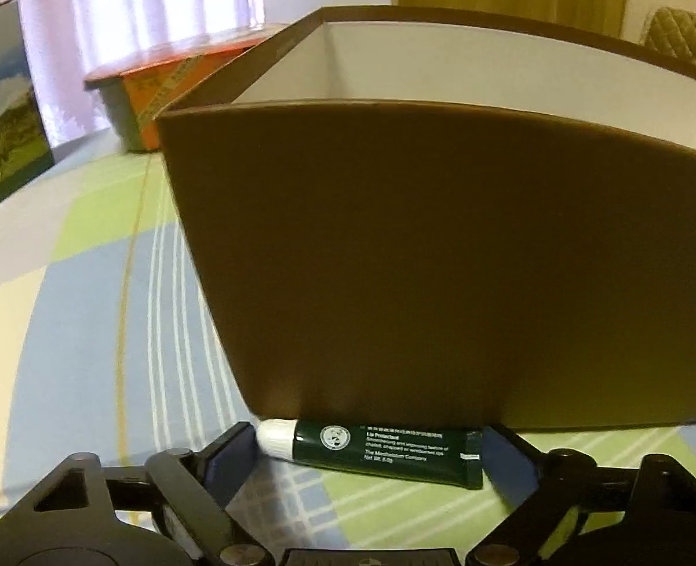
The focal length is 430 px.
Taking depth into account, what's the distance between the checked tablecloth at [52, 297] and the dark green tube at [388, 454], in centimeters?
22.0 centimetres
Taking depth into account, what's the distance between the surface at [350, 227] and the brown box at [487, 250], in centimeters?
3.1 centimetres
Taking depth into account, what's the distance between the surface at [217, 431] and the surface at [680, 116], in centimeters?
39.6 centimetres
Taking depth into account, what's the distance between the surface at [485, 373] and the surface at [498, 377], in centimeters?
0.5 centimetres
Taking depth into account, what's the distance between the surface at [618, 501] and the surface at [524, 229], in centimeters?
6.4 centimetres
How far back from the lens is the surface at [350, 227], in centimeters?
9.6 centimetres
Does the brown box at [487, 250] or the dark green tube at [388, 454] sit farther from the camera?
the dark green tube
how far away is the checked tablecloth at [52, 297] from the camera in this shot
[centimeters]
22.2 centimetres
